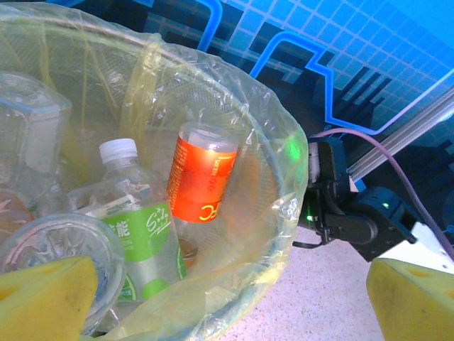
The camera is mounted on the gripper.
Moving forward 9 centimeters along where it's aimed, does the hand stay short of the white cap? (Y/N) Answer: Y
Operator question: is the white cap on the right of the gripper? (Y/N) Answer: N
